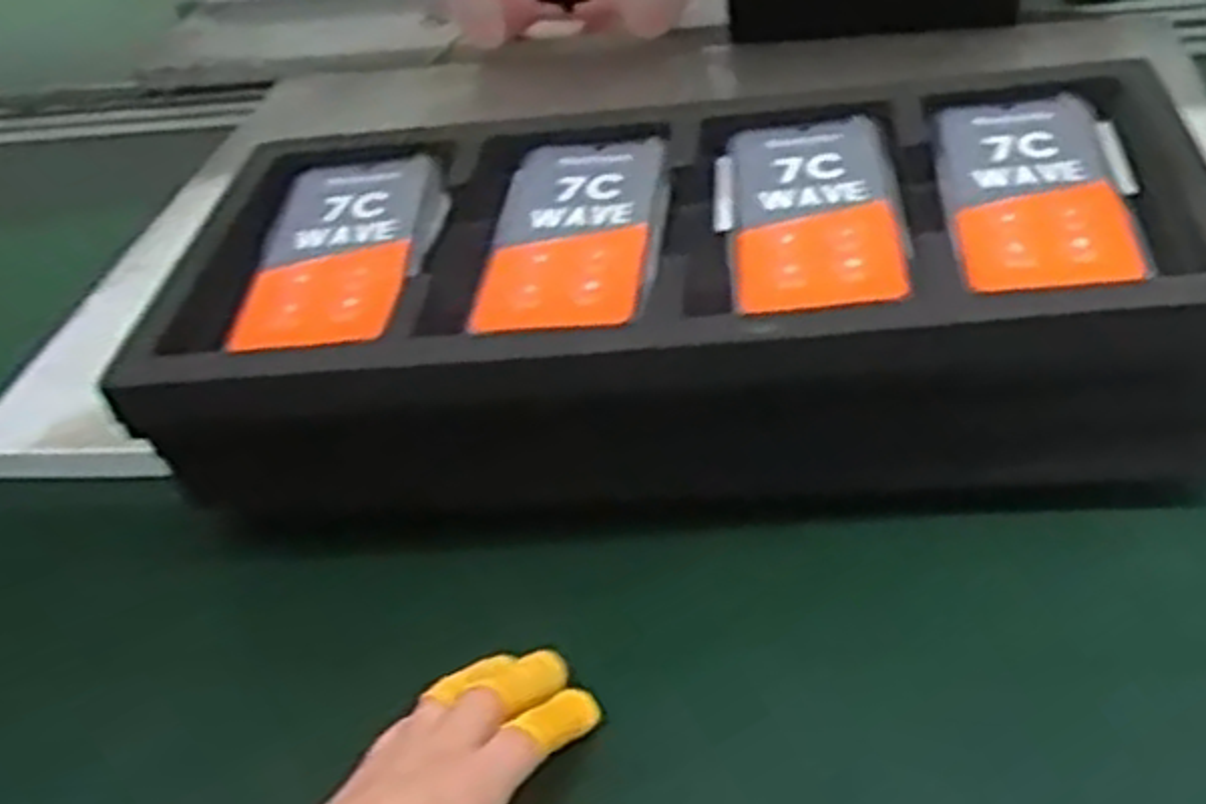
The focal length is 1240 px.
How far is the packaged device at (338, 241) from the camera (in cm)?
60.7
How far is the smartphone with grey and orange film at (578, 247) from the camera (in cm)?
59.8
